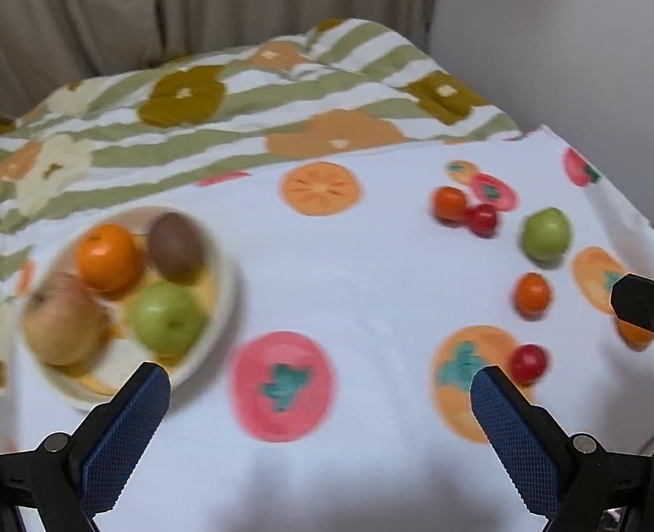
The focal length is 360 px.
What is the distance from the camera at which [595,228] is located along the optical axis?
0.34 meters

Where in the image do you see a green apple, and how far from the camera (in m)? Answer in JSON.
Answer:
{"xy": [169, 315], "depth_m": 0.218}

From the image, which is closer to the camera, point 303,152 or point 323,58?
point 303,152

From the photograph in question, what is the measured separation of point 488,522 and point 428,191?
31.7cm

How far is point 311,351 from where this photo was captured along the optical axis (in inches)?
10.27

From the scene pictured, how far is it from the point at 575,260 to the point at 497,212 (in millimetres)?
108

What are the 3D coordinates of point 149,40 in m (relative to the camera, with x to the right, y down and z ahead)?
(-0.565, -0.721, 0.872)

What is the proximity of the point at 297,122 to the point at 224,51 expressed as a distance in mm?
625

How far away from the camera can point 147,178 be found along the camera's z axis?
677 mm

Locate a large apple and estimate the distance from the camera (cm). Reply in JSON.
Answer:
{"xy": [64, 319], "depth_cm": 20.2}

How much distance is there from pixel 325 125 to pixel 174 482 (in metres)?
0.72

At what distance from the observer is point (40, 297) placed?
204 millimetres

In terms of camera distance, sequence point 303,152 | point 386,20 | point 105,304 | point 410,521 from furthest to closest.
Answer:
point 386,20 → point 303,152 → point 105,304 → point 410,521

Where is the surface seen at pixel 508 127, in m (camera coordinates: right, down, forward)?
(0.408, -0.310, 0.687)

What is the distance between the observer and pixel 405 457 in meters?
0.21

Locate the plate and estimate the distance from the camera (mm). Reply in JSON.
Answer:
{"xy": [223, 310], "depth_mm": 242}

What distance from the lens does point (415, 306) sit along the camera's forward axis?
28.4cm

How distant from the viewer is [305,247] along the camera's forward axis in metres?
0.32

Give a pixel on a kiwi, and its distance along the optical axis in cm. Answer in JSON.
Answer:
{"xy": [176, 245], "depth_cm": 27.2}

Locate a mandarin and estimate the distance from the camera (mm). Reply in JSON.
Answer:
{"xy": [106, 256], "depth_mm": 253}

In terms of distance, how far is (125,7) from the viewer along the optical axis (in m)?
0.75

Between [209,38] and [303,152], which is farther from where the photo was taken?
[209,38]
